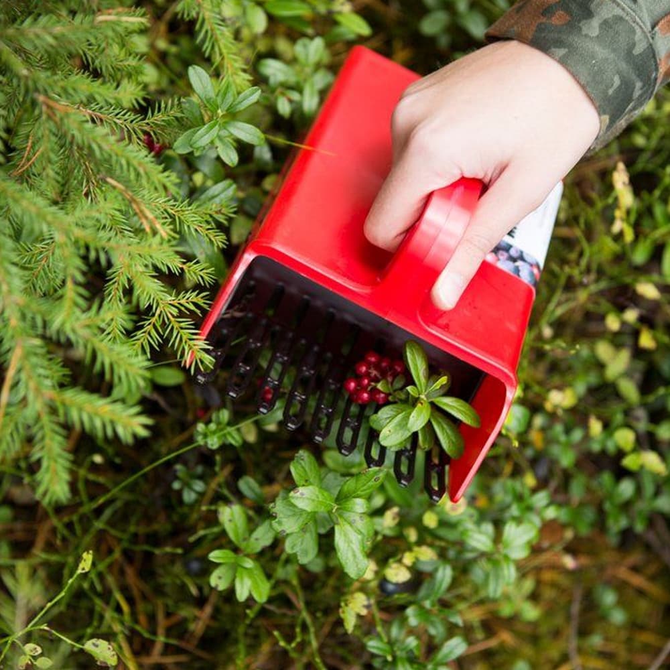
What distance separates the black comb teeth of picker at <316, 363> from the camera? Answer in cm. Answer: 49.3 centimetres
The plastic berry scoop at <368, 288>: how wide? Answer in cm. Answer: 16.8 centimetres
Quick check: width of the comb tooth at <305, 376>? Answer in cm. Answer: 1.0 centimetres
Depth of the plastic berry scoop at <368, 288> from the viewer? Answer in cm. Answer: 43.9 centimetres
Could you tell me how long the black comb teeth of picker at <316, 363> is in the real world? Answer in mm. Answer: 132 millimetres
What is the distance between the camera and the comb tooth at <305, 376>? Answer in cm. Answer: 48.6 centimetres
